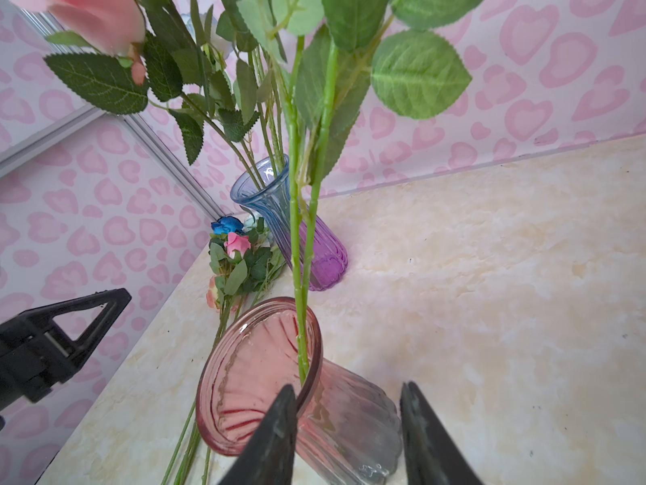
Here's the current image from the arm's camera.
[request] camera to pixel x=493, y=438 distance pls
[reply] 26.1 centimeters
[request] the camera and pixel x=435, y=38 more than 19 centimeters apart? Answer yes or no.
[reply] no
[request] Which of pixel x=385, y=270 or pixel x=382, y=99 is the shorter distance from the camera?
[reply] pixel x=382, y=99
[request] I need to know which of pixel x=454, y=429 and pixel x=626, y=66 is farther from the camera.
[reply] pixel x=626, y=66
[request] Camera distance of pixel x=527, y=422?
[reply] 25.5 centimeters
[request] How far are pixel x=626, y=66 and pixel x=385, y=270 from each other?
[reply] 46.8 centimeters
